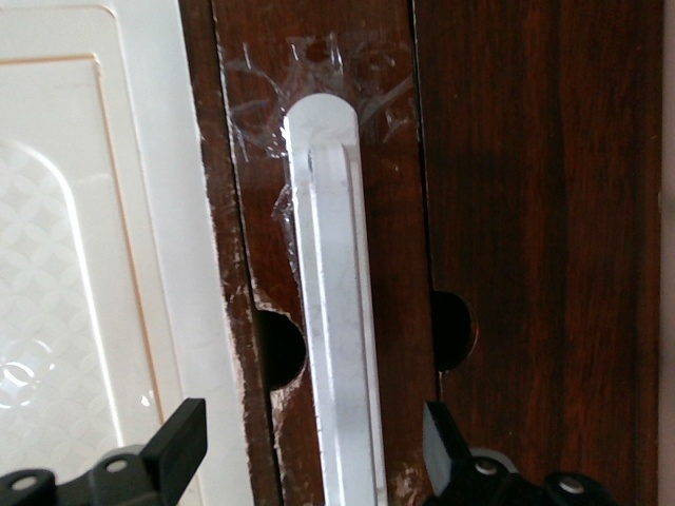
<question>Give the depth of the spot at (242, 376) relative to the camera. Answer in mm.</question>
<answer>About 195 mm.</answer>
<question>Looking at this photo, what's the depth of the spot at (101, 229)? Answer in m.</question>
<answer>0.188 m.</answer>
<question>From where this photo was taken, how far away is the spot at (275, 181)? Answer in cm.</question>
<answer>Roughly 17.9 cm from the viewpoint.</answer>
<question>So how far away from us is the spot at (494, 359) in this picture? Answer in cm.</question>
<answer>Somewhere near 20.2 cm.</answer>
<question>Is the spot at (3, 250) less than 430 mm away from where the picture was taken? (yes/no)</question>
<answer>yes</answer>
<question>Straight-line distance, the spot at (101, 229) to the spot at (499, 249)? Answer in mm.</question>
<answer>Approximately 185 mm.</answer>
